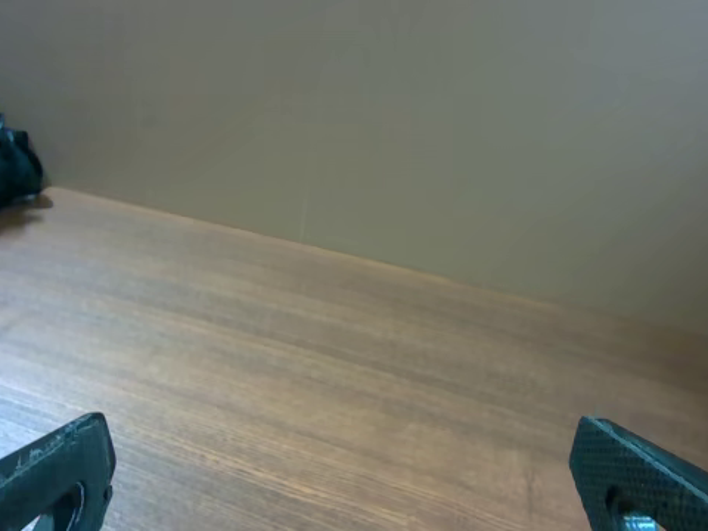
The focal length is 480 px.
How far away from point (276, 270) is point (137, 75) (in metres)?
0.319

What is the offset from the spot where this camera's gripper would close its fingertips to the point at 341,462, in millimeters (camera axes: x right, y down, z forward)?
(-8, 100, 232)

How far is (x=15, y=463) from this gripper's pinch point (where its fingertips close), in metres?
0.056

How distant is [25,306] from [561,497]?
0.475m

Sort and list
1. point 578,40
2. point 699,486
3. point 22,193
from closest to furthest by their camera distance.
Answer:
point 699,486 → point 578,40 → point 22,193

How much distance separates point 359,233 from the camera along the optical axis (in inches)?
24.81

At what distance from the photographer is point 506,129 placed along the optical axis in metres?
0.533

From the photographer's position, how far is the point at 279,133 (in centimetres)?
60.2

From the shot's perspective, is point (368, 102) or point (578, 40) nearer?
point (578, 40)

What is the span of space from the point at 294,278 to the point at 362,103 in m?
0.220

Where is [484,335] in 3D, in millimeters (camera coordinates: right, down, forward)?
(137, 73, 501)

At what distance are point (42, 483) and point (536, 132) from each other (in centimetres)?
54.8

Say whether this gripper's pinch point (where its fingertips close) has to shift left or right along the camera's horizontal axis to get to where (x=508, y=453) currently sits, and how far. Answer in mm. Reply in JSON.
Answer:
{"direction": "right", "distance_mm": 115}

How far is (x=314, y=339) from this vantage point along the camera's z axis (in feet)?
1.493

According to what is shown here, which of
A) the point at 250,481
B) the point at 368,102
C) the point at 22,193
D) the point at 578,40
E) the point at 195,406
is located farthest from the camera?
the point at 22,193

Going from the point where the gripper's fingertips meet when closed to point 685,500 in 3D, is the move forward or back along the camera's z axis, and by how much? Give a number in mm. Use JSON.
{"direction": "back", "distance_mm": 29}

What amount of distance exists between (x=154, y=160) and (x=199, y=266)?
0.205 meters

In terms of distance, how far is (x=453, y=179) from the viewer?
57.1 cm

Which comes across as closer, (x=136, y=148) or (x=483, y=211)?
(x=483, y=211)

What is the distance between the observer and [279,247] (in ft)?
2.087

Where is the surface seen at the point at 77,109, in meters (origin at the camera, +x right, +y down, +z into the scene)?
(-0.386, -0.217, 0.661)

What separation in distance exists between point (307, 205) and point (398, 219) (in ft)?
0.401

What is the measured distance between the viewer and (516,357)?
18.55 inches

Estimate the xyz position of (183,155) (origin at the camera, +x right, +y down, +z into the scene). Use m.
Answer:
(-0.232, -0.150, 0.649)

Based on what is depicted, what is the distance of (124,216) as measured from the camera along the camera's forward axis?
0.660 m

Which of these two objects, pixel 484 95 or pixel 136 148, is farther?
pixel 136 148

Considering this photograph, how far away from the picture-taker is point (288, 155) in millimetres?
611
